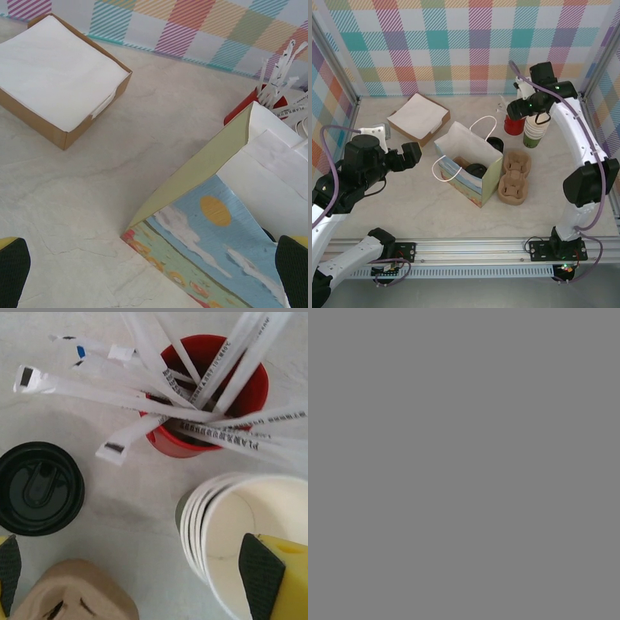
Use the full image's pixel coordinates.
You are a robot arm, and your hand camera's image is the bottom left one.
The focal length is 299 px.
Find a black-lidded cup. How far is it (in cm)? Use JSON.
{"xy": [35, 489], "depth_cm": 29.7}
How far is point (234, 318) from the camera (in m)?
0.36
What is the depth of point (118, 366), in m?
0.18
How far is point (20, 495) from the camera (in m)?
0.30
